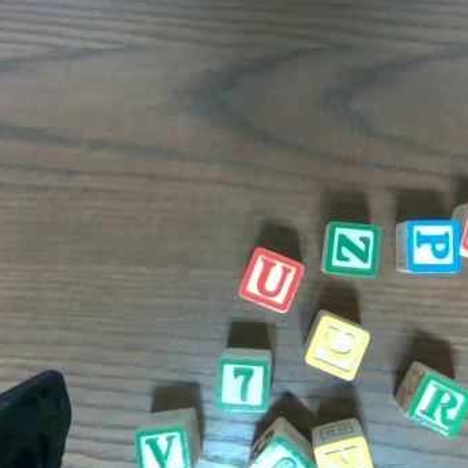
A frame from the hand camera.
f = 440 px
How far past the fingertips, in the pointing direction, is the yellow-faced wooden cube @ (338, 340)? 132mm
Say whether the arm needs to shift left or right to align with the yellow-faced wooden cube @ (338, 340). Right
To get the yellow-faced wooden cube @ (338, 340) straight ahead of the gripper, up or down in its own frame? Down
